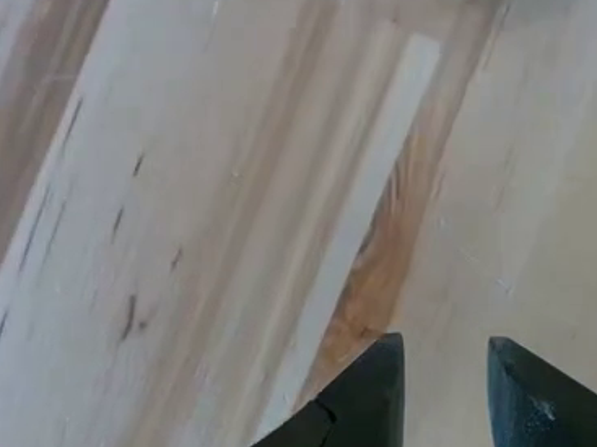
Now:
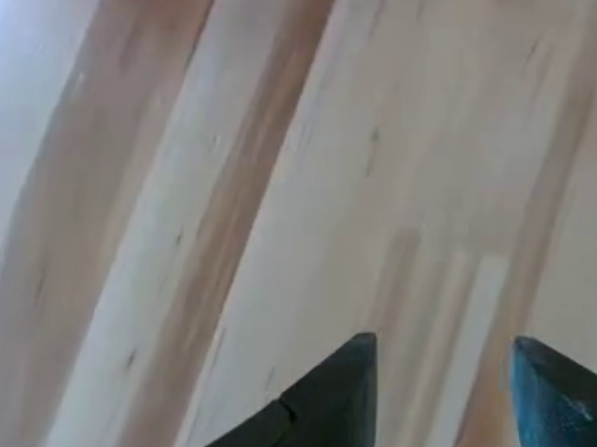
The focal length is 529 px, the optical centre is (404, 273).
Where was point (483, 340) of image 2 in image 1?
[403, 136]
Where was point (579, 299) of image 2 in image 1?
[518, 99]
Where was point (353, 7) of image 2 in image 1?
out of view
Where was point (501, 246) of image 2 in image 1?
[434, 26]
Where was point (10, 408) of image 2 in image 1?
out of view
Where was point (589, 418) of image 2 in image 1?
on the gripper
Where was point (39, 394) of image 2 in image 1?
out of view
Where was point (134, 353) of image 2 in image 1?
out of view
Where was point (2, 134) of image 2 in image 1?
out of view
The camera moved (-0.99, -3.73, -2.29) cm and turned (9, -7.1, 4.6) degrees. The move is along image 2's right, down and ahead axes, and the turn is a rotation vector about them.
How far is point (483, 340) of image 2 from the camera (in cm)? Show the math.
Same point in image 1: (403, 136)
Lens distortion: small
Corrected for the turn = (403, 136) rotated by (-9, 7.1, -4.6) degrees = (461, 219)
Shift in y = 219 − 340 = -121 px
Pixels from centre = 219 − 273 = -54 px
Depth = (focal length × move down − pixels from centre × move ahead) / shift = (529 × (-3.73) − (-54) × (-2.29)) / (-121) = (-1973.17 − 123.66) / (-121) = -2096.83 / (-121) = 17.3 cm
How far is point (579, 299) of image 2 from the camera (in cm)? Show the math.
Same point in image 1: (518, 99)
Lens distortion: small
Corrected for the turn = (518, 99) rotated by (-9, 7.1, -4.6) degrees = (572, 172)
Shift in y = 172 − 299 = -127 px
Pixels from centre = 172 − 273 = -101 px
Depth = (focal length × move down − pixels from centre × move ahead) / shift = (529 × (-3.73) − (-101) × (-2.29)) / (-127) = (-1973.17 − 231.29) / (-127) = -2204.46 / (-127) = 17.4 cm
